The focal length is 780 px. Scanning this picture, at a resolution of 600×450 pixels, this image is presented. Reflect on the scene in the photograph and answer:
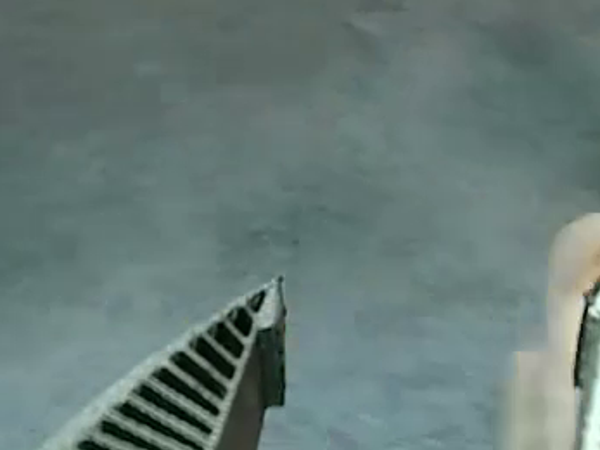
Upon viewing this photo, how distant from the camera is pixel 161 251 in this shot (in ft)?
1.300

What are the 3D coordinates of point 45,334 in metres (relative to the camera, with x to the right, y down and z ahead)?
(-0.124, 0.053, 0.390)

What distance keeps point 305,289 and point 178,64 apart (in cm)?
15.3

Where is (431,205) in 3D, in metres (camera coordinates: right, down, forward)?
(0.065, -0.010, 0.381)

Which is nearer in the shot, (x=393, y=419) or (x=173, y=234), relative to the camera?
(x=393, y=419)

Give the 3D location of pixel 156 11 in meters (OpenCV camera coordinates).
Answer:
(-0.084, -0.125, 0.454)

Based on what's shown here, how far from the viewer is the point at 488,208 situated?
0.376 meters

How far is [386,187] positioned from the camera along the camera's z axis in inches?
15.30

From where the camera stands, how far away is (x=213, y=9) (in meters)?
0.448

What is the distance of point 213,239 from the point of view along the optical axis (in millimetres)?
394

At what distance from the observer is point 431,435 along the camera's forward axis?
343mm

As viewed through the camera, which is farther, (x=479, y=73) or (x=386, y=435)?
(x=479, y=73)

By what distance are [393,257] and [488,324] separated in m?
0.054

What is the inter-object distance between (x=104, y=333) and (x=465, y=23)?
0.247m

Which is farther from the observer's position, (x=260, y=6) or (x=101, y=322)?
(x=260, y=6)

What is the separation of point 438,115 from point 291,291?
4.66 inches

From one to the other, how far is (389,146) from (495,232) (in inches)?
2.74

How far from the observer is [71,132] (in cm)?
43.2

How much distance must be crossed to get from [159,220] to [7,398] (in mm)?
110

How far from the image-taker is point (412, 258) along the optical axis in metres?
0.373

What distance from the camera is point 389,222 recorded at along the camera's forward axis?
38.2 cm
